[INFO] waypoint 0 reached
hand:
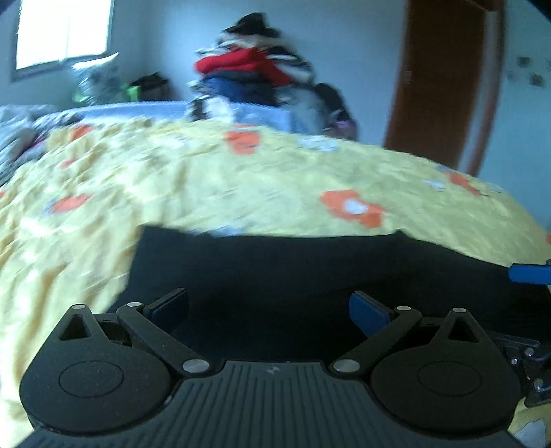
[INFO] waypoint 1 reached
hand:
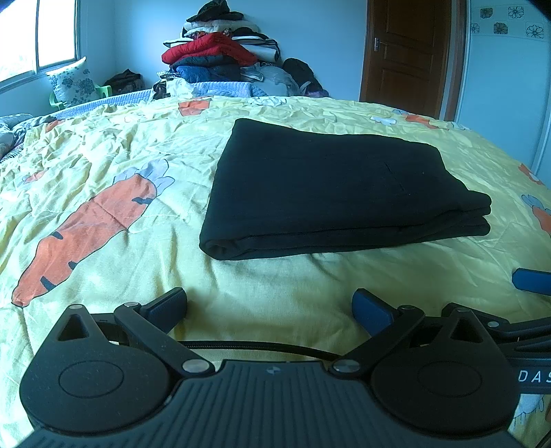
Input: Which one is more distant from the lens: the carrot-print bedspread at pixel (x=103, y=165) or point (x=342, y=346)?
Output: The carrot-print bedspread at pixel (x=103, y=165)
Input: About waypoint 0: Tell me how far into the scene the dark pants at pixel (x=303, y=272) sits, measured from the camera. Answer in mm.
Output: Around 223 mm
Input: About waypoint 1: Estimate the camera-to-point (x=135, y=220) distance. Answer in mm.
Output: Around 206 mm
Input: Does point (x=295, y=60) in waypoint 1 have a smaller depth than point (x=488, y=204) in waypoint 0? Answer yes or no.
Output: No
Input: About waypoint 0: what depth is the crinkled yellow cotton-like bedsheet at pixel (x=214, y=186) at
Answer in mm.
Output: Around 367 mm
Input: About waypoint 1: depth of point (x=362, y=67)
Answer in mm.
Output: Around 1956 mm
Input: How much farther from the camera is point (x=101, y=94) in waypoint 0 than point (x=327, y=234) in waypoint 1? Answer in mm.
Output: 1338 mm
